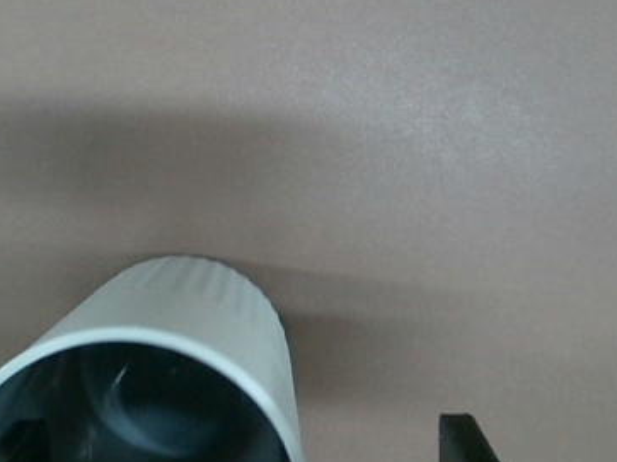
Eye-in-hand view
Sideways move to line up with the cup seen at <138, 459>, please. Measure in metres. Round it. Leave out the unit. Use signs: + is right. -0.04
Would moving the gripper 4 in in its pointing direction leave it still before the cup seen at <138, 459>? No.
